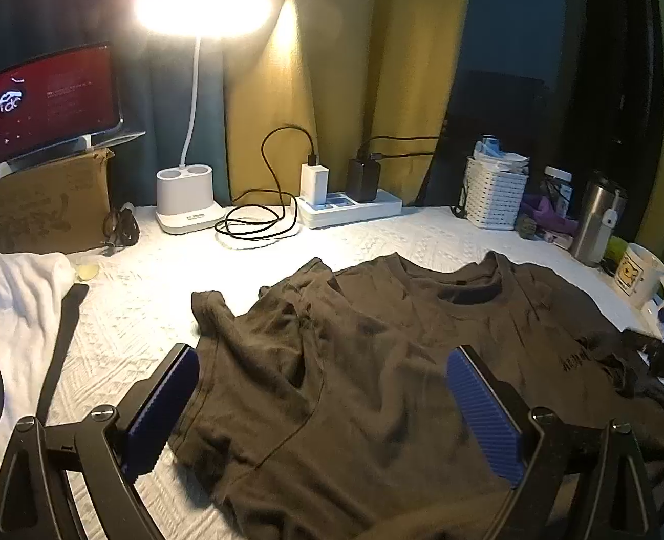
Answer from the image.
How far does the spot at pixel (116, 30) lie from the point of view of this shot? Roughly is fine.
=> Approximately 11 in
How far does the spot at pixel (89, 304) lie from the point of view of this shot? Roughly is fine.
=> Approximately 10 in
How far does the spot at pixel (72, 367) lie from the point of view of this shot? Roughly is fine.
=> Approximately 7 in
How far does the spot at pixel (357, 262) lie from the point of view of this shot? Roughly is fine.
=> Approximately 15 in
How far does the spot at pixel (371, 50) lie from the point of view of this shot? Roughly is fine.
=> Approximately 16 in
